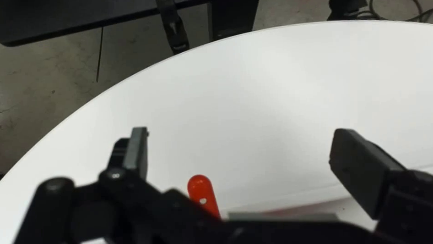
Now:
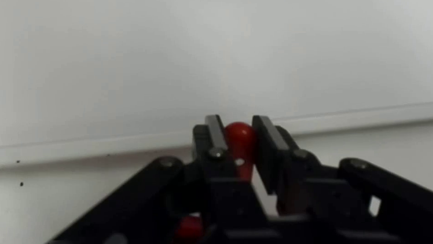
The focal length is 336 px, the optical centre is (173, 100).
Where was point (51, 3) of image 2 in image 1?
[155, 111]
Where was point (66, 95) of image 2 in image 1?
[174, 176]
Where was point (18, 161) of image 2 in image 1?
hidden
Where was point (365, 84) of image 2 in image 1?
[425, 137]
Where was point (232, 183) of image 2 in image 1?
on the gripper
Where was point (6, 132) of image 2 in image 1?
hidden
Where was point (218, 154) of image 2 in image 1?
on the gripper
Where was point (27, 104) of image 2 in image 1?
hidden
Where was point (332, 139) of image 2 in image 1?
hidden
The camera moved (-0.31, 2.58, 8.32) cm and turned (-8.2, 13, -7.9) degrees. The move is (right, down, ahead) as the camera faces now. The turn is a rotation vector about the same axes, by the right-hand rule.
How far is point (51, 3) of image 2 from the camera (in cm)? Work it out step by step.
Match in image 1: (155, 111)
Lens distortion: small
With the camera's turn undone = (155, 111) rotated by (8.2, -13, 7.9) degrees = (78, 54)
Parallax in y = 54 − 3 = 51 px
Pixels from centre = 54 − 100 = -46 px
Depth = (focal length × move down − pixels from centre × move ahead) / parallax = (336 × 2.58 − (-46) × 8.32) / 51 = (866.88 − (-382.72)) / 51 = 1249.6 / 51 = 24.5 cm
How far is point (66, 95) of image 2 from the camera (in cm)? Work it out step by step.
Match in image 1: (174, 176)
Lens distortion: small
With the camera's turn undone = (174, 176) rotated by (8.2, -13, 7.9) degrees = (90, 122)
Parallax in y = 122 − 95 = 27 px
Pixels from centre = 122 − 100 = 22 px
Depth = (focal length × move down − pixels from centre × move ahead) / parallax = (336 × 2.58 − 22 × 8.32) / 27 = (866.88 − 183.04) / 27 = 683.84 / 27 = 25.3 cm
